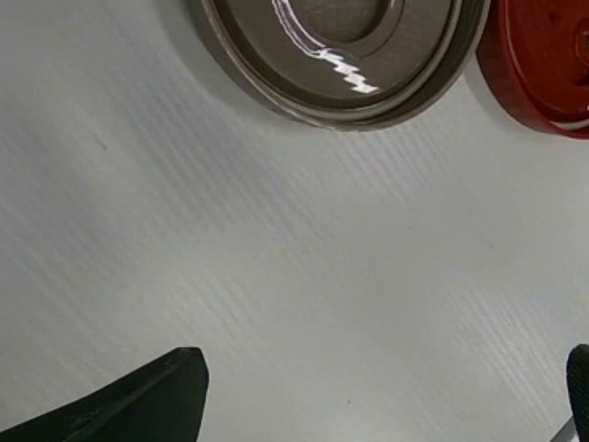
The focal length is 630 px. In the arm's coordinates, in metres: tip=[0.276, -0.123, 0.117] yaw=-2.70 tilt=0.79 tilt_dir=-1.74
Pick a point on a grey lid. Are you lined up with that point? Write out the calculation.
Grey lid: pixel (341, 7)
Where the gripper would land if lowered vertically: (244, 273)
Offset right in the picture ≈ 0.040 m
Offset up in the picture ≈ 0.096 m
Picture right, in the arm's axes = (cos(yaw), sin(yaw)) = (cos(-2.70), sin(-2.70)) = (-0.904, -0.427)
Picture up, in the arm's axes = (-sin(yaw), cos(yaw)) = (0.427, -0.904)
Move = offset right * picture right + offset up * picture up = 0.040 * (-0.904, -0.427) + 0.096 * (0.427, -0.904) = (0.005, -0.104) m
Goal = tip + move = (0.276, -0.123) + (0.005, -0.104) = (0.281, -0.227) m
Length of the move = sqrt(0.005^2 + (-0.104)^2) = 0.104 m
Lined up (within 0.02 m)? 0.104 >= 0.02, so no
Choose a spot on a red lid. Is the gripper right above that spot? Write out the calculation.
Red lid: pixel (584, 28)
Where the gripper would land if lowered vertically: (244, 273)
Offset right in the picture ≈ 0.166 m
Offset up in the picture ≈ 0.095 m
Picture right, in the arm's axes = (cos(yaw), sin(yaw)) = (cos(-2.70), sin(-2.70)) = (-0.904, -0.427)
Picture up, in the arm's axes = (-sin(yaw), cos(yaw)) = (0.427, -0.904)
Move = offset right * picture right + offset up * picture up = 0.166 * (-0.904, -0.427) + 0.095 * (0.427, -0.904) = (-0.109, -0.157) m
Goal = tip + move = (0.276, -0.123) + (-0.109, -0.157) = (0.167, -0.280) m
Length of the move = sqrt((-0.109)^2 + (-0.157)^2) = 0.191 m
Lined up (within 0.02 m)? 0.191 >= 0.02, so no
